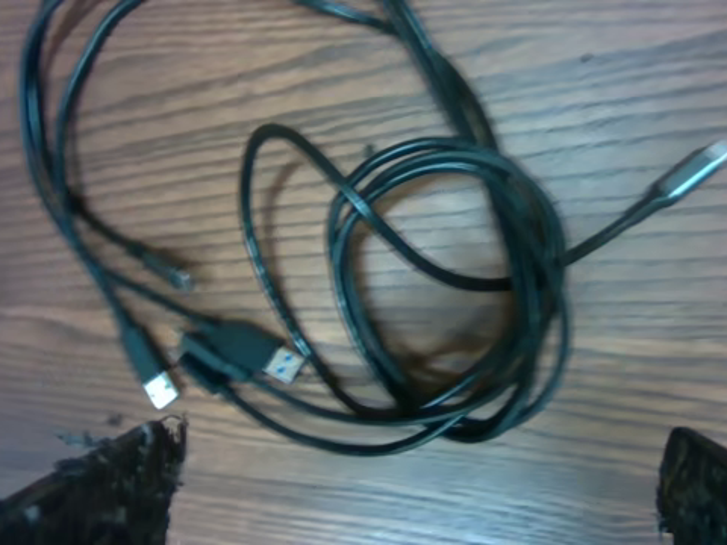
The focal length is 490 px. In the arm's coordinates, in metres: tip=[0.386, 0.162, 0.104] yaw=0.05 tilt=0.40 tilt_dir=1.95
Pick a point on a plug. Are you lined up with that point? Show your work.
Plug: pixel (147, 361)
Going straight down, the gripper lands at: (465, 341)
Error right in the image ≈ -0.145 m
Error up in the image ≈ -0.013 m
Image right, in the arm's axes = (cos(yaw), sin(yaw)) = (cos(0.05), sin(0.05)) = (0.999, 0.050)
Image up, in the arm's axes = (-sin(yaw), cos(yaw)) = (-0.050, 0.999)
Move = error right · image right + error up · image up = -0.145 · (0.999, 0.050) + (-0.013) · (-0.050, 0.999) = (-0.144, -0.020) m
Goal = tip + move = (0.386, 0.162) + (-0.144, -0.020) = (0.242, 0.142) m
Distance to move = √((-0.144)² + (-0.020)²) = 0.145 m
Lined up (within 0.02 m)? 0.145 ≥ 0.02, so no
